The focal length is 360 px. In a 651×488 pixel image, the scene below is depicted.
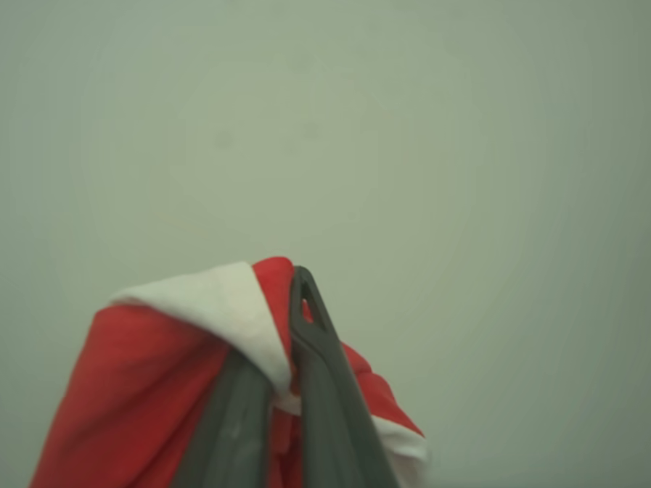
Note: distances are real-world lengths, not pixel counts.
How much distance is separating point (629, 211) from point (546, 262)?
130 mm

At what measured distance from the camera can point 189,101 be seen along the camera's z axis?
1.740 feet

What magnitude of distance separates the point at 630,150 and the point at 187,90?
634 millimetres

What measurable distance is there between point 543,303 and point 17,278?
86.2 cm

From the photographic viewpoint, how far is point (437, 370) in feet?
1.829

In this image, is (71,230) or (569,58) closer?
(569,58)

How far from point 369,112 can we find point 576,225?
0.339 meters

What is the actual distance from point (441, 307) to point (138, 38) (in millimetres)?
611

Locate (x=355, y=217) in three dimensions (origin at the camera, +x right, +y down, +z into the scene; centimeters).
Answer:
(4.5, -4.1, 54.4)

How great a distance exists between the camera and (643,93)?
1.620 feet

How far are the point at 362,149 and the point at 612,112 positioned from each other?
0.340 metres

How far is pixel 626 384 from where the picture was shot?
1.778 feet

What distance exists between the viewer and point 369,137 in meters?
0.528

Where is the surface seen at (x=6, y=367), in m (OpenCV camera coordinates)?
(-0.576, 0.221, 0.572)

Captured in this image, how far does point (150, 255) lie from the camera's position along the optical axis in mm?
560

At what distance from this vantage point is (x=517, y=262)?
53.7 centimetres

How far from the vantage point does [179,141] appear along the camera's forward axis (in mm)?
538

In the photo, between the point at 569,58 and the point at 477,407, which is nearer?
the point at 569,58

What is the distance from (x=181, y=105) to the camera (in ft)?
1.743

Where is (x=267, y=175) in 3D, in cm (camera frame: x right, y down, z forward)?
(-8.9, -10.5, 54.1)
